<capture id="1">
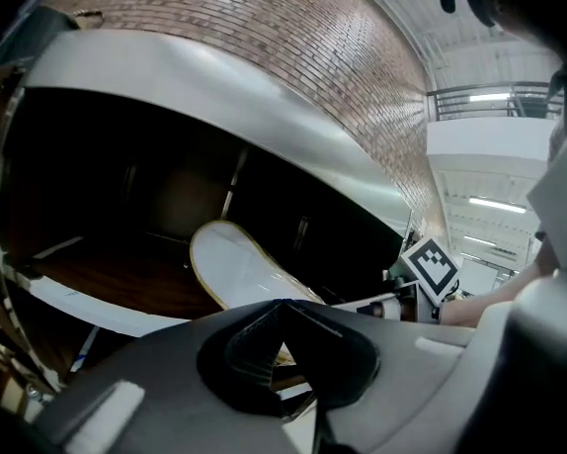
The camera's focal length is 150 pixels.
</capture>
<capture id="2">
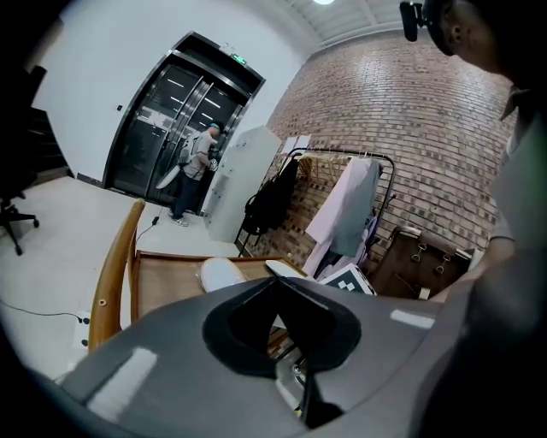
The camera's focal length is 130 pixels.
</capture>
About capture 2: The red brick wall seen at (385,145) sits 82.2 centimetres from the camera.
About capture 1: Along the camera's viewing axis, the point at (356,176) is 18.6 centimetres out.
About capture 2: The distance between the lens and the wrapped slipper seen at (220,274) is 30.1 centimetres.
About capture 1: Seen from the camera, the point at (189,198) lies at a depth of 45.5 centimetres.
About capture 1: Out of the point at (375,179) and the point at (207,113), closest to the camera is the point at (207,113).
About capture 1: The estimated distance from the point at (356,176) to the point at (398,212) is 17.2 centimetres.
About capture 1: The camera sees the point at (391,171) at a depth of 109.8 centimetres.
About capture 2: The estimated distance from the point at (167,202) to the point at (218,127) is 164.4 centimetres.
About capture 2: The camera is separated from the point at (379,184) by 83.6 centimetres.
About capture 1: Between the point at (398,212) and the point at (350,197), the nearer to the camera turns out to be the point at (350,197).
